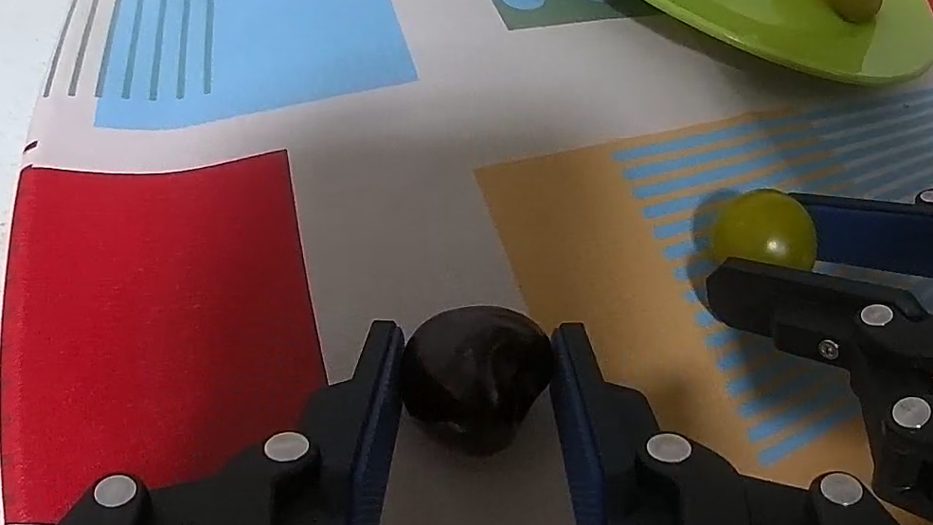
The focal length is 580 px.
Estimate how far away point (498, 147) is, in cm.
16.6
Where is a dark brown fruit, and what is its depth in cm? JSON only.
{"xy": [476, 378], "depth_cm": 10.0}
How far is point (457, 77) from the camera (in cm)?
18.1
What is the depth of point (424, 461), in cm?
11.5
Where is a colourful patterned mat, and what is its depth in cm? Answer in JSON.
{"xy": [162, 288], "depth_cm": 12.8}
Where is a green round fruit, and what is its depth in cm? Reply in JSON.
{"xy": [765, 226], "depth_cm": 12.9}
